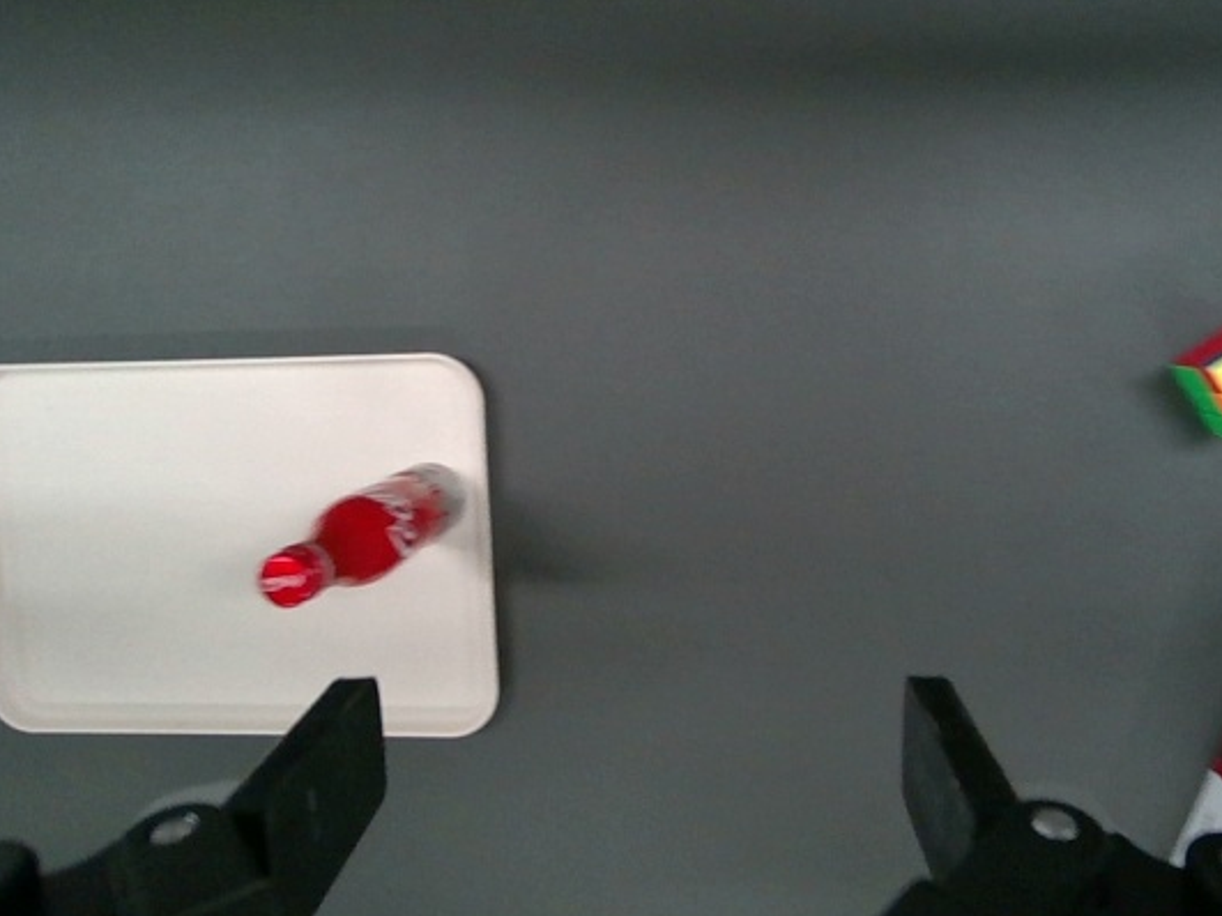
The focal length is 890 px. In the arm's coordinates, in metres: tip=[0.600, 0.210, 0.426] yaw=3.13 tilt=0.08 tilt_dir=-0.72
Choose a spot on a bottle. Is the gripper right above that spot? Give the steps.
Bottle: pixel (394, 516)
Going straight down, the gripper lands at: (721, 420)
Error right in the picture ≈ -0.183 m
Error up in the picture ≈ -0.041 m
Picture right, in the arm's axes = (cos(yaw), sin(yaw)) = (cos(3.13), sin(3.13)) = (-1.000, 0.012)
Picture up, in the arm's axes = (-sin(yaw), cos(yaw)) = (-0.012, -1.000)
Move = error right × picture right + error up × picture up = -0.183 × (-1.000, 0.012) + (-0.041) × (-0.012, -1.000) = (0.183, 0.039) m
Target = tip + move = (0.600, 0.210) + (0.183, 0.039) = (0.783, 0.249) m
Length of the move = √(0.183² + 0.039²) = 0.187 m
Lined up (within 0.02 m)? 0.187 ≥ 0.02, so no
